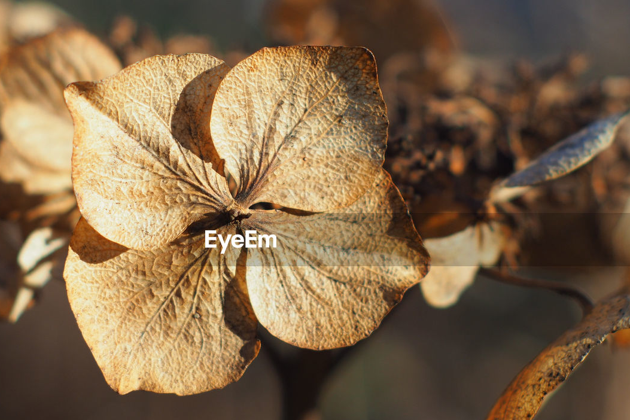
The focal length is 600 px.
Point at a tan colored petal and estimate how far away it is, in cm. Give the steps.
Location: (145, 150)
Edge pixels: (136, 248), (154, 57)
Apparent size = √((154 - 136)² + (248 - 57)²) = 192 px
Physical size ≈ 1.6 cm
Distance = focal length × physical size / apparent size = 600 × 1.6 / 192 = 5.0 cm
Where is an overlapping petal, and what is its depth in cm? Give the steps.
Location: (160, 313)
Edge pixels: (65, 267), (253, 358)
Apparent size = √((253 - 65)² + (358 - 267)²) = 209 px
Physical size ≈ 1.8 cm
Distance = focal length × physical size / apparent size = 600 × 1.8 / 209 = 5.2 cm
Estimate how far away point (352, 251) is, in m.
0.053
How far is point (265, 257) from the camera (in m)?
0.052
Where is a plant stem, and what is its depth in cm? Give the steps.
Location: (541, 285)
Edge pixels: (481, 268), (592, 301)
Apparent size = √((592 - 481)² + (301 - 268)²) = 116 px
Physical size ≈ 1.2 cm
Distance = focal length × physical size / apparent size = 600 × 1.2 / 116 = 6.2 cm
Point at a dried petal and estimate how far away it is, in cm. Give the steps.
Location: (40, 117)
Edge pixels: (11, 218), (67, 29)
Apparent size = √((67 - 11)² + (218 - 29)²) = 197 px
Physical size ≈ 2.2 cm
Distance = focal length × physical size / apparent size = 600 × 2.2 / 197 = 6.7 cm
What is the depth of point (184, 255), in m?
0.052
